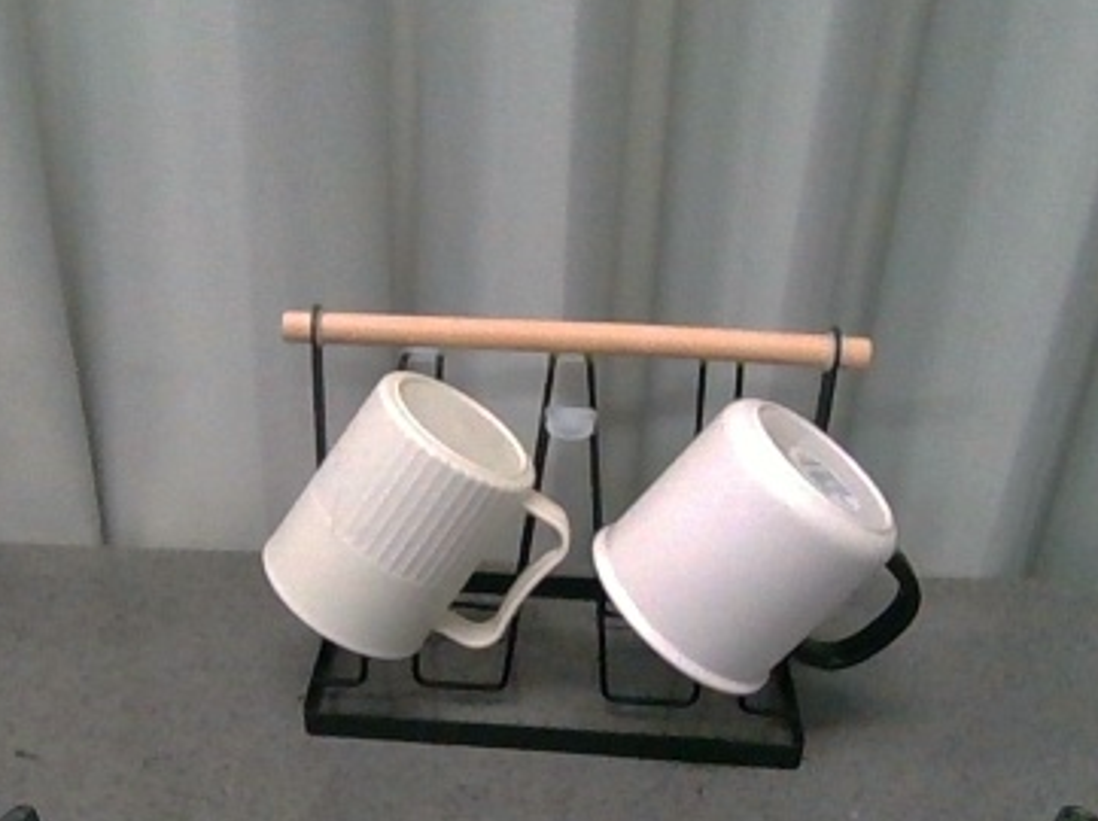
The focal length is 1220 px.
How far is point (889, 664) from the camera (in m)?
0.606
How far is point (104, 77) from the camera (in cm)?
58.7
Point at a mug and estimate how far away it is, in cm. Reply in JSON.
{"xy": [390, 530], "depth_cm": 48.1}
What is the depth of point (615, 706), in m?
0.566
